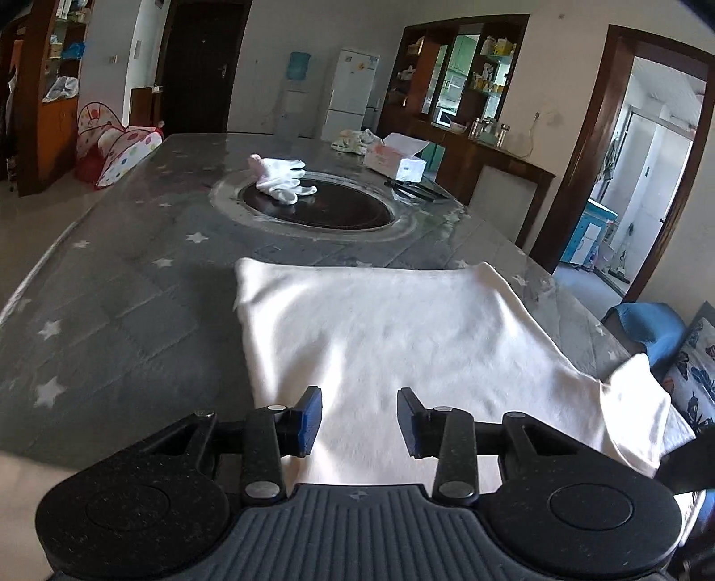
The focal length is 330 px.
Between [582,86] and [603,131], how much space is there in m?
0.335

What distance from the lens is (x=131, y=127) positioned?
2258mm

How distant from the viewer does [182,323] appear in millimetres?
213

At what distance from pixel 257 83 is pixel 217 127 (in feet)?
2.504

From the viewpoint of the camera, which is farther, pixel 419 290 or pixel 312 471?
pixel 419 290

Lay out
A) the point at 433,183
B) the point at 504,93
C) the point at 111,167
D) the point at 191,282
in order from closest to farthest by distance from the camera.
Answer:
the point at 191,282 < the point at 433,183 < the point at 111,167 < the point at 504,93

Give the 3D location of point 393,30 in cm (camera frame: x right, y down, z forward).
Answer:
(44.4, -371.7, 314.4)

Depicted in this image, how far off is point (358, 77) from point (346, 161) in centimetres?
340.6

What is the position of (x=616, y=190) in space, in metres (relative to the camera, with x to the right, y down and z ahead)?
(2.923, -1.402, 2.737)

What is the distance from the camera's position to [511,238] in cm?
225.6

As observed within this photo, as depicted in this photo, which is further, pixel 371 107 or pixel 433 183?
pixel 371 107

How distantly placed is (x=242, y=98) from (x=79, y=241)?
4186 mm

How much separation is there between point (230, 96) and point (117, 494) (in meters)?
4.528

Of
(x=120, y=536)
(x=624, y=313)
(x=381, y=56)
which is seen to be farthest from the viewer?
(x=381, y=56)

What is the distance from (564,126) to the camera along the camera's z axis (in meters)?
1.647

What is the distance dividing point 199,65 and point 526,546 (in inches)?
183.41

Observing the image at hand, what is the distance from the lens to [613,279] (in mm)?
2927

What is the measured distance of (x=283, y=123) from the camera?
3.620 m

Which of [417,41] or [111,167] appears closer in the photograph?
[111,167]

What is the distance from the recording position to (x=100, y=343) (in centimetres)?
17.6

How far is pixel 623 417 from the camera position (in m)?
0.229

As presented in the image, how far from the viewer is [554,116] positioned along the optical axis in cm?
169.3

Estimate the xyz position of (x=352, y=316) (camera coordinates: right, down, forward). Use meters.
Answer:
(-0.006, 0.002, 0.256)
